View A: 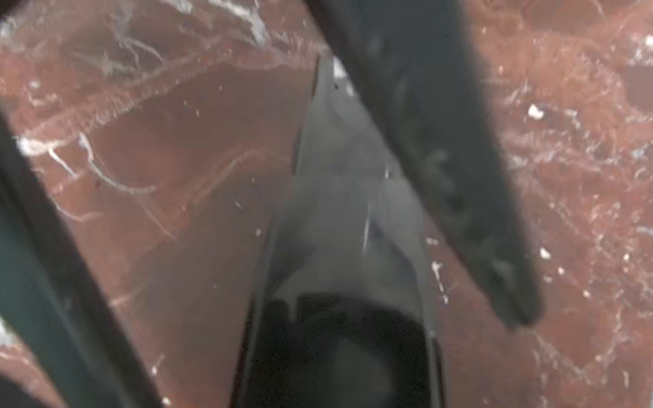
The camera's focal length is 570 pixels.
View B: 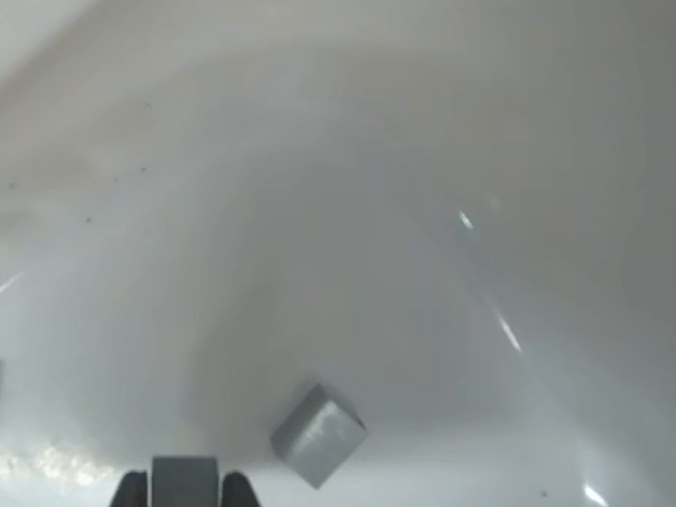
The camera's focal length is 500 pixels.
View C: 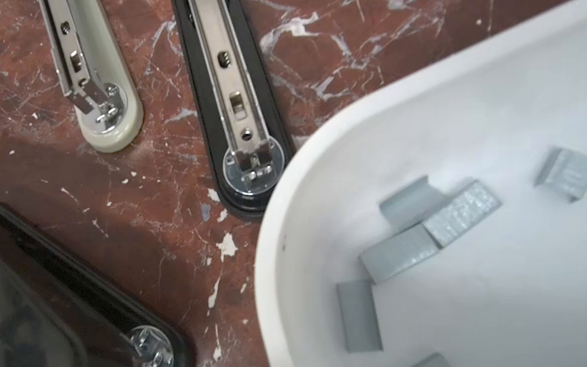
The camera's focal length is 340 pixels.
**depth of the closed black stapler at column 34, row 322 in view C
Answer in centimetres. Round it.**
9

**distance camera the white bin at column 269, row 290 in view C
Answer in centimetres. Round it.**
9

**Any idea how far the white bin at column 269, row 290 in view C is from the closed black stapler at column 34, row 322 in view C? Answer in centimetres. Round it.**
8

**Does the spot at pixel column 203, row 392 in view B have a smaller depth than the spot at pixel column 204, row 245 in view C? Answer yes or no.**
Yes.

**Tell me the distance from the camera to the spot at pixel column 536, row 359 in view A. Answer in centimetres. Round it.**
15

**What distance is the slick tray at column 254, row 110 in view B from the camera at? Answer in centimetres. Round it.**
10

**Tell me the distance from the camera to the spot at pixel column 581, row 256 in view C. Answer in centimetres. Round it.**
15

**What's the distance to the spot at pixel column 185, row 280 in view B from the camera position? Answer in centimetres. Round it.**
10

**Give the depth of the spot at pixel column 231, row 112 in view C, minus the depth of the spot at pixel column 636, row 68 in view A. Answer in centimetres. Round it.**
-9

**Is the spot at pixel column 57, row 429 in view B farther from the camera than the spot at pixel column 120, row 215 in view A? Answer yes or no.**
No.

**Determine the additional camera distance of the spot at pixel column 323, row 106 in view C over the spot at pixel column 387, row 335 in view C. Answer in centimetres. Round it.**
4

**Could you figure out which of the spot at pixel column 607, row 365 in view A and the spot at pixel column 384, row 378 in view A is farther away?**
spot at pixel column 607, row 365 in view A

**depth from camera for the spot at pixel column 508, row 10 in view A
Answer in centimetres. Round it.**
26

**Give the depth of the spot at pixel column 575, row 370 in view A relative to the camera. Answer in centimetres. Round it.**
14

